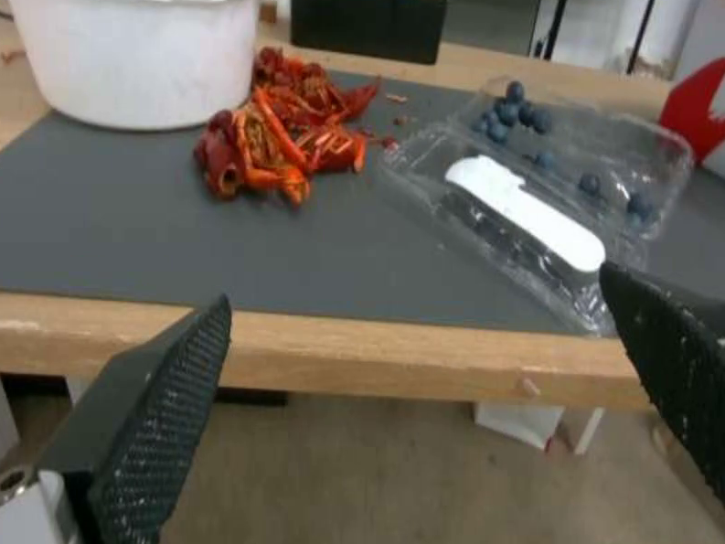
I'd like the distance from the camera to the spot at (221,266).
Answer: Depth: 275 mm.
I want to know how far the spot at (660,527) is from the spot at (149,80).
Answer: Close to 1322 mm.
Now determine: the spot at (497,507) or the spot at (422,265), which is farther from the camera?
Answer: The spot at (497,507) is more distant.
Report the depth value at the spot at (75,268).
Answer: It's roughly 257 mm from the lens.
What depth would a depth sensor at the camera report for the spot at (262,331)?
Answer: Roughly 244 mm from the viewpoint.
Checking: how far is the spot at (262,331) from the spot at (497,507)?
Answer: My estimate is 999 mm.
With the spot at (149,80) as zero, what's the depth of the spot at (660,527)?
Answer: It's 737 mm farther away.
